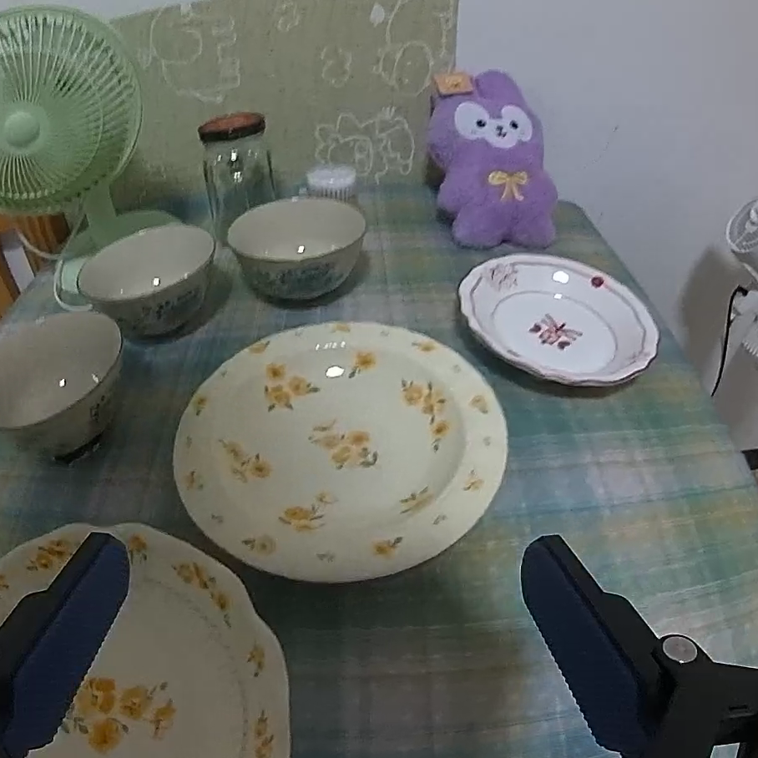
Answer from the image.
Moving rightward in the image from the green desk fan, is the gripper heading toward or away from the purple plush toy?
toward
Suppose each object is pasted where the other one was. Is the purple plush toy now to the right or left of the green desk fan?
left
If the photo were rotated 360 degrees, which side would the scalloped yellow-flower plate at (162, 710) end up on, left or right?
left
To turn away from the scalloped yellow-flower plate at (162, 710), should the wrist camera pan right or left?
right
